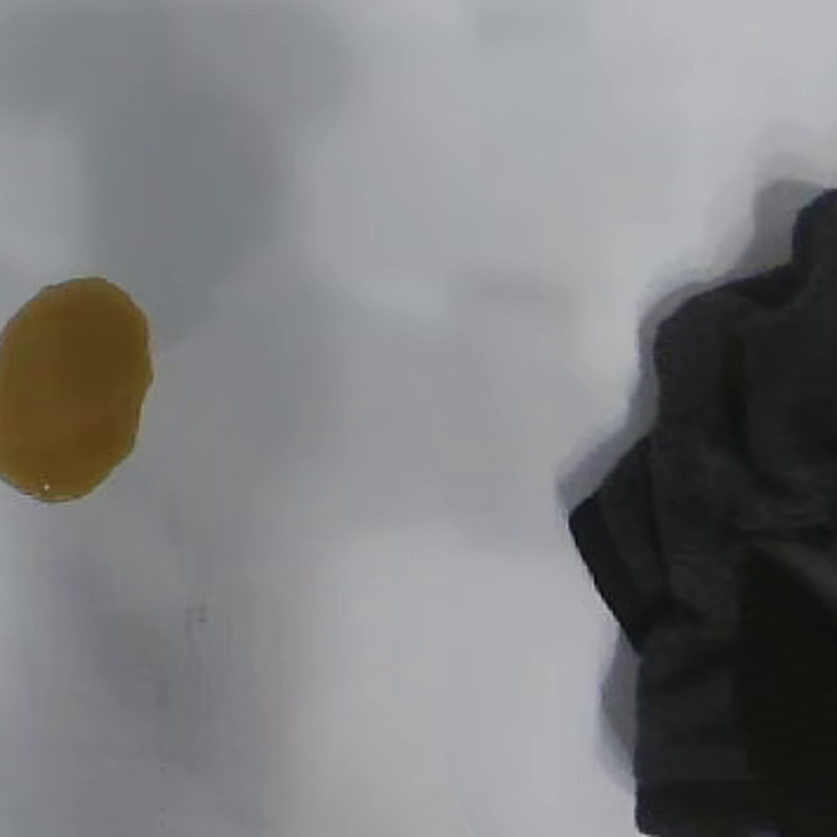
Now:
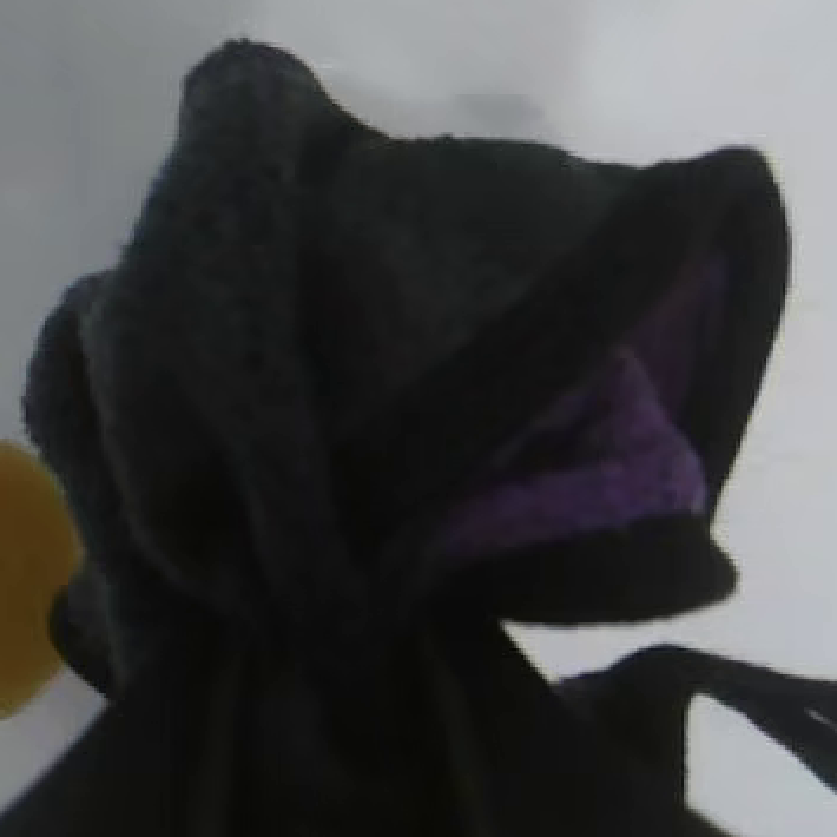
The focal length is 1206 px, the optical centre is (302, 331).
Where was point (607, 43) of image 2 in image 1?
out of view
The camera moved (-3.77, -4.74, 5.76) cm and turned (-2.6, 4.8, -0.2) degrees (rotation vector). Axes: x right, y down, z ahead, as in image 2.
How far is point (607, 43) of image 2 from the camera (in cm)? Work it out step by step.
Same point in image 1: out of view, so can't triangulate
Depth ≈ 20.0 cm
